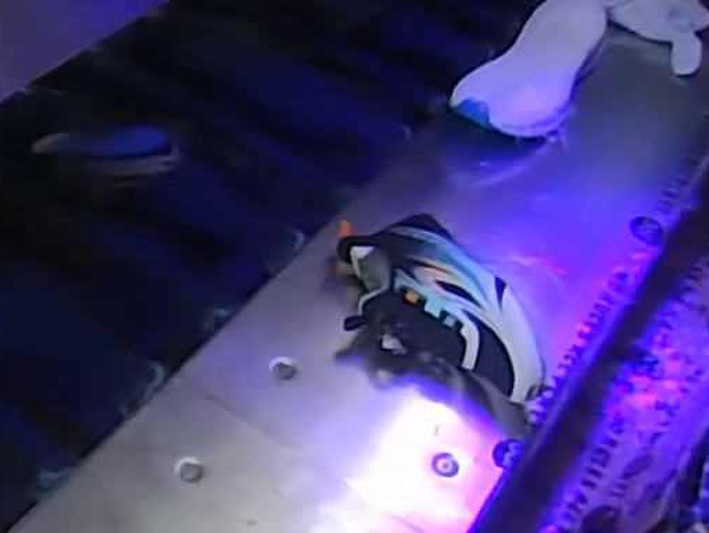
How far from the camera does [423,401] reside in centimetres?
74.7

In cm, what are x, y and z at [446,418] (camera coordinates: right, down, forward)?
(6.7, 11.1, 73.6)

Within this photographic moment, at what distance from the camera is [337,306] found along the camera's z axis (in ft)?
2.610

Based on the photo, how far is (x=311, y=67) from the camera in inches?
44.74

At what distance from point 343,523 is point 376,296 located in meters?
0.171

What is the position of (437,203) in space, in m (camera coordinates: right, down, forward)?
(0.076, -0.058, 0.909)

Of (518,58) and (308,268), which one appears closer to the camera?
(308,268)

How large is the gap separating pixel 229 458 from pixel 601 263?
1.228ft

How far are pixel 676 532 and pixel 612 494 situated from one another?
0.076 metres

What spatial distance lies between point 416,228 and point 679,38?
0.525 meters

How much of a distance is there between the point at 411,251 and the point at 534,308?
5.35 inches

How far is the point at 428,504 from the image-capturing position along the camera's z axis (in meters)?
0.693

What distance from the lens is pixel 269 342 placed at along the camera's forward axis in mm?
759

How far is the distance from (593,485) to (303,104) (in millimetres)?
524

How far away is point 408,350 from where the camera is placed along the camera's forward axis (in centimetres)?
76.6

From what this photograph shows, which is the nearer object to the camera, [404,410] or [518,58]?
[404,410]

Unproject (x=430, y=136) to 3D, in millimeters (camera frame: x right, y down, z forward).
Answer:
(73, -125, 950)

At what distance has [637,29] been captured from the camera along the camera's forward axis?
111.9 cm

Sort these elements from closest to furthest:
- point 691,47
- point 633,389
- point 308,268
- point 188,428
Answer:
point 188,428, point 308,268, point 633,389, point 691,47

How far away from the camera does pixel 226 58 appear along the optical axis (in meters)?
1.134

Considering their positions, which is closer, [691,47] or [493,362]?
[493,362]

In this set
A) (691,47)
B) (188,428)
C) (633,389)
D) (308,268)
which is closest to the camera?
(188,428)

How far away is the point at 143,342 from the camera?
0.792 meters
